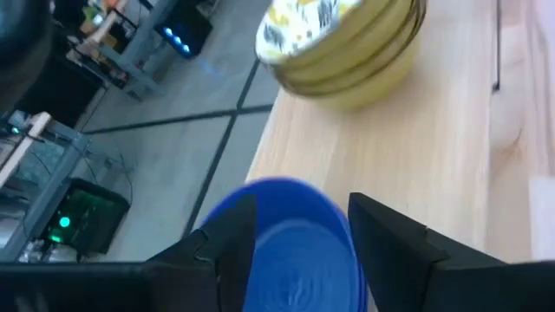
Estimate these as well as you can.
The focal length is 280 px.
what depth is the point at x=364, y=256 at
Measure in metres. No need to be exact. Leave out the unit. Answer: 0.09
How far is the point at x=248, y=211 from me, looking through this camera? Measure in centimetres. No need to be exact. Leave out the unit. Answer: 9
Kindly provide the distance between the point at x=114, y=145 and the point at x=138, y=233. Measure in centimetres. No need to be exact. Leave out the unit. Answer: 157
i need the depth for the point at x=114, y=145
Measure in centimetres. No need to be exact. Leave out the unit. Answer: 320
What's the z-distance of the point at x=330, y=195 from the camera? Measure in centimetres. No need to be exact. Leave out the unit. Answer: 23
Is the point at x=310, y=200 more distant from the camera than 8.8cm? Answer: Yes.
